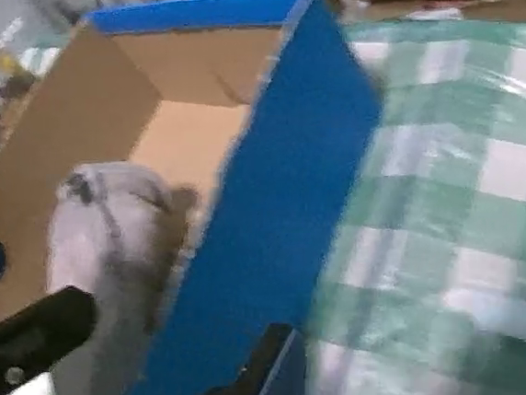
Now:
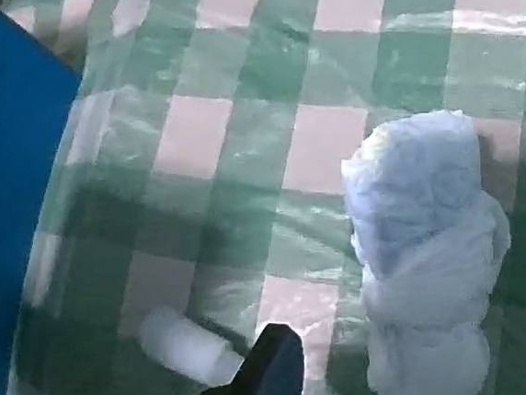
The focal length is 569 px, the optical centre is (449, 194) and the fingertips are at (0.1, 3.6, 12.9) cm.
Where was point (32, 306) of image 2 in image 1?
[343, 280]
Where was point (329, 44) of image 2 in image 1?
out of view
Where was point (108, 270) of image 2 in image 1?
[438, 258]
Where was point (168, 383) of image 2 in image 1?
[493, 344]
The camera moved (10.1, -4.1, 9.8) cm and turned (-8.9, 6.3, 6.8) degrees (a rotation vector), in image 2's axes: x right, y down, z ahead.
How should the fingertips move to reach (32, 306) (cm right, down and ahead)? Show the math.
Match in image 1: (343, 280)
Lens distortion: too large to triangulate
Depth ~ 20.5 cm
Right of the camera ~ -19.1 cm
Down from the camera ~ 5.1 cm
Offset = (right, down, depth) - fingertips = (-19.1, 5.1, 20.5) - (0.1, 3.6, 12.9) = (-19.2, 1.5, 7.6) cm
Between the fingers? no
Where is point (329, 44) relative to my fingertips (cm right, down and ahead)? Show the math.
Match in image 1: out of view, so can't triangulate
Depth ~ 22.4 cm
Right of the camera ~ -4.9 cm
Down from the camera ~ -6.1 cm
Offset = (right, down, depth) - fingertips = (-4.9, -6.1, 22.4) - (0.1, 3.6, 12.9) = (-5.0, -9.7, 9.5) cm
Between the fingers? no
